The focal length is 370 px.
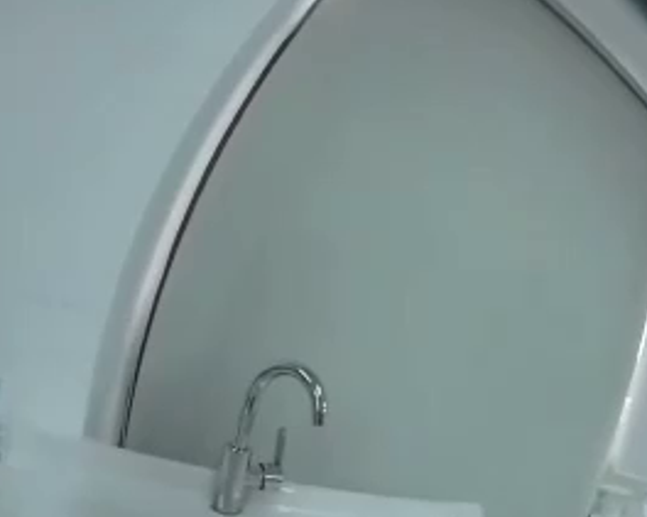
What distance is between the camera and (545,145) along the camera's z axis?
1096mm

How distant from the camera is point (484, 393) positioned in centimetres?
90.4

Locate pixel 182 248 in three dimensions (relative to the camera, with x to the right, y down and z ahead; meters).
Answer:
(-0.292, -0.028, 0.853)

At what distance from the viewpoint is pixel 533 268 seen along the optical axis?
100.6 cm

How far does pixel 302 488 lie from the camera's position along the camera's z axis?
0.614 m

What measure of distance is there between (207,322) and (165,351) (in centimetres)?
10.3

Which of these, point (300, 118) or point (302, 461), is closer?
point (302, 461)

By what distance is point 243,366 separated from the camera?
822 millimetres

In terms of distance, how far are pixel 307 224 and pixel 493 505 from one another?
930 millimetres

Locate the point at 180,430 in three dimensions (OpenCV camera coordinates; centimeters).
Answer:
(-32.0, 32.7, 77.2)

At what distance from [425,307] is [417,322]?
4.3 centimetres

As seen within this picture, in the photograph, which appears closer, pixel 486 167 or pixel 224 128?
pixel 224 128

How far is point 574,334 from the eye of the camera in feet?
3.273

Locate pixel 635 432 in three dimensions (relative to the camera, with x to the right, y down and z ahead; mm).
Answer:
(1128, 608, 931)

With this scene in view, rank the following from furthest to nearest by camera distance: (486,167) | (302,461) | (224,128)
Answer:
(486,167)
(224,128)
(302,461)

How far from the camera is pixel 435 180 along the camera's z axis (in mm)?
988

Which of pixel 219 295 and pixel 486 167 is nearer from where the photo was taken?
pixel 219 295

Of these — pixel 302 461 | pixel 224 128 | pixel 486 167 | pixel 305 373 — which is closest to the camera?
pixel 305 373

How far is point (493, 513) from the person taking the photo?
837 millimetres

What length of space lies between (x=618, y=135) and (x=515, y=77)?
1.737 ft

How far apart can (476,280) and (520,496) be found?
0.700 m

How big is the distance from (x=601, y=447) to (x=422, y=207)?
1066mm

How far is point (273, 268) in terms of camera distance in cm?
87.3
